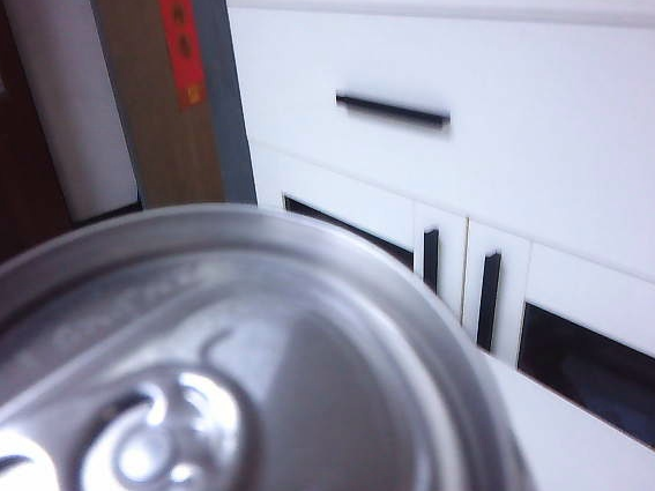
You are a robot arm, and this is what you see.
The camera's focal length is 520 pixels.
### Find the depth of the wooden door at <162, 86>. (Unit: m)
Approximately 1.944 metres.

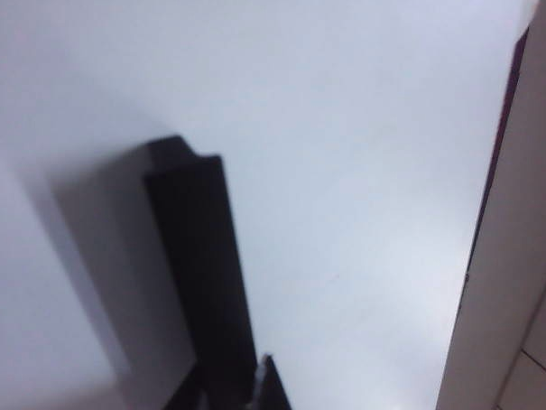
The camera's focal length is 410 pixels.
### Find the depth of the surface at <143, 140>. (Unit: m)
Approximately 0.091 metres.

